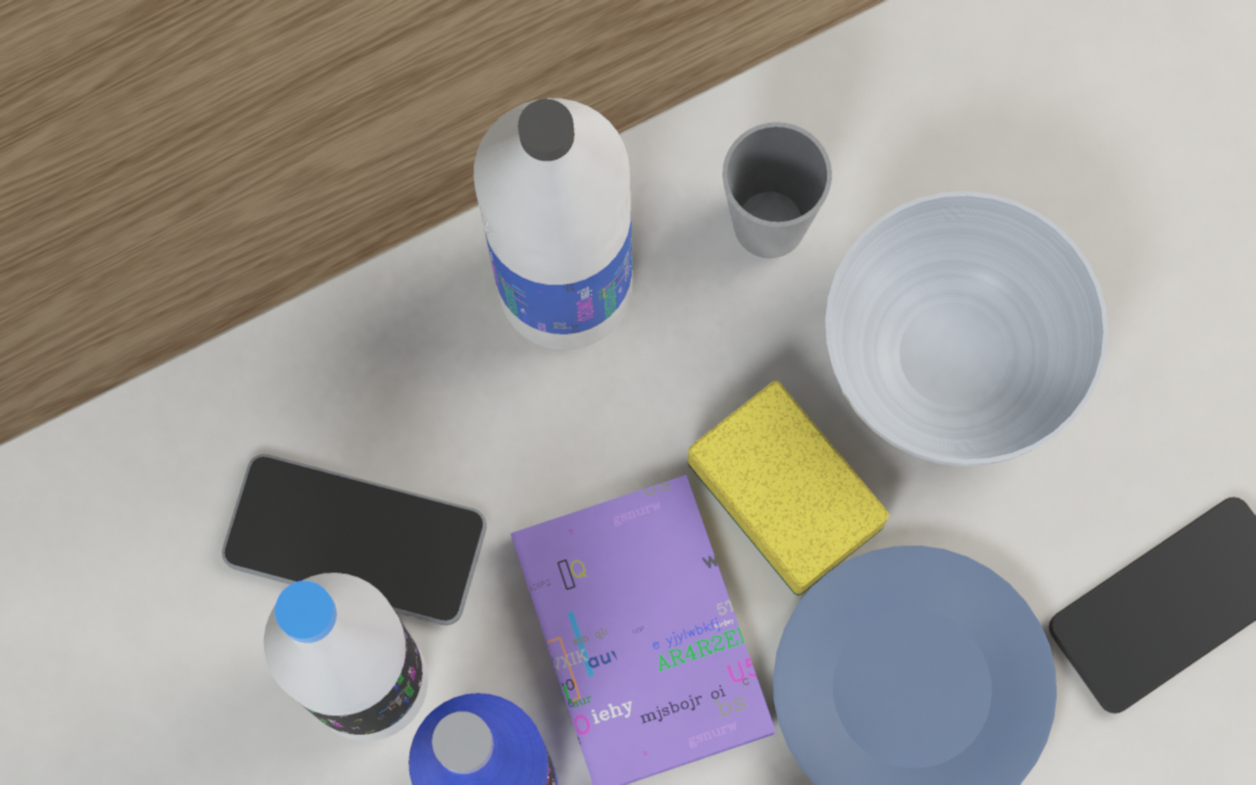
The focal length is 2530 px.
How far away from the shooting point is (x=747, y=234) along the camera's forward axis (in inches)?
62.99

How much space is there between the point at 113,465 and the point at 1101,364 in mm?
630

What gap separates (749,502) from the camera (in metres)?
1.574

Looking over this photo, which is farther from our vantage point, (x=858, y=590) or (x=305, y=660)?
(x=858, y=590)

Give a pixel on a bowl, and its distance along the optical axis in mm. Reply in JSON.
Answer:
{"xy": [966, 328], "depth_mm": 1636}

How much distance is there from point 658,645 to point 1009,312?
31.5 cm

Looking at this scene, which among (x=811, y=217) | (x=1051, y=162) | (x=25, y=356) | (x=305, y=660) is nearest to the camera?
(x=305, y=660)

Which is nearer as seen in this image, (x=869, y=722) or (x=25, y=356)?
(x=869, y=722)

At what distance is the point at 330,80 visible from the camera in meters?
2.575

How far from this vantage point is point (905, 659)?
5.205 ft

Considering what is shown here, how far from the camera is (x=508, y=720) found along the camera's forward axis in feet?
4.507

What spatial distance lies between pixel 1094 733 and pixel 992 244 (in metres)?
0.316

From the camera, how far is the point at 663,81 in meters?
2.572

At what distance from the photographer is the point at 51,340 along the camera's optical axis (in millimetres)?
2514

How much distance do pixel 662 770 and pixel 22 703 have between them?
0.405 metres

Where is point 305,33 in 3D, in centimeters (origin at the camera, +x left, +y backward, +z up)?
(33.0, -258.8, 36.7)

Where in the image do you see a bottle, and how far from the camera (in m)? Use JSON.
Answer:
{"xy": [345, 656], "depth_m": 1.365}

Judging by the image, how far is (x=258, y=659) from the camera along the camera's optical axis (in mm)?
1594

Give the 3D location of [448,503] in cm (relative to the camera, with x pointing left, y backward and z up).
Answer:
(11.4, -160.8, -7.1)
